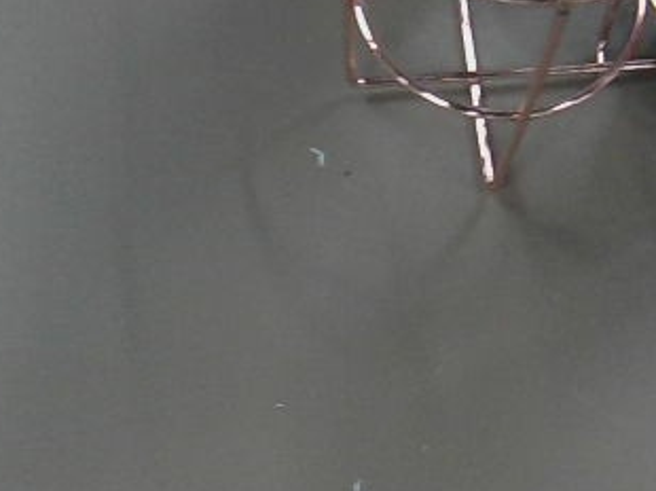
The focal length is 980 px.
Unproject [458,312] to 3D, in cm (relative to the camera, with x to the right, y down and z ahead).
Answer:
(4.3, 2.2, 32.1)

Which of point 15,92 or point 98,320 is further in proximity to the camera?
point 15,92

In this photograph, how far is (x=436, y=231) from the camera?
331mm

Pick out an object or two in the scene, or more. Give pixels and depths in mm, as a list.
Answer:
- copper bottle rack [477,77]: 347 mm

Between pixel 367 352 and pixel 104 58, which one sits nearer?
pixel 367 352

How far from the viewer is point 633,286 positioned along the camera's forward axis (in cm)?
32.3

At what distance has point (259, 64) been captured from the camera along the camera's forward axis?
13.90 inches

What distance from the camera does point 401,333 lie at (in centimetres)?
31.9

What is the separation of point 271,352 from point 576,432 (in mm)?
100

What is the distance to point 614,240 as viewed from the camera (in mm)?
328

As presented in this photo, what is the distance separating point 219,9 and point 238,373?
135 mm

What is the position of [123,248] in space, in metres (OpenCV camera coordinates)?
(-0.068, 0.001, 0.331)

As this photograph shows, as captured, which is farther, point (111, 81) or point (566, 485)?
point (111, 81)

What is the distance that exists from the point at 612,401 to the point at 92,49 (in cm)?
21.7

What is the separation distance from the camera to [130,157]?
342 millimetres

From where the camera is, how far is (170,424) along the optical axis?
0.311 m

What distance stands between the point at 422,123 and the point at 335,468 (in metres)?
0.123

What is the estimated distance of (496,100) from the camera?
13.66 inches
